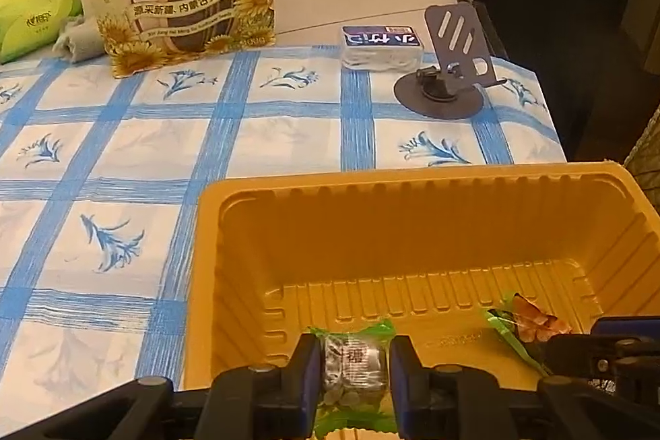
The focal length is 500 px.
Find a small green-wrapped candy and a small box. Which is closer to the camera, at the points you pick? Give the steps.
Small green-wrapped candy: pixel (354, 370), depth ≈ 13.4 cm
Small box: pixel (381, 44), depth ≈ 49.7 cm
Compare the depths: 13.4 < 49.7
Answer: small green-wrapped candy
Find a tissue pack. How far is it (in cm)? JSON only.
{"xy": [27, 13], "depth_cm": 52.0}
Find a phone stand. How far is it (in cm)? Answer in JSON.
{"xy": [445, 67], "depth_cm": 42.4}
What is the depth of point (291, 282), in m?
0.313
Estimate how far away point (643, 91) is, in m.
2.138
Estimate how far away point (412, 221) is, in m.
0.304
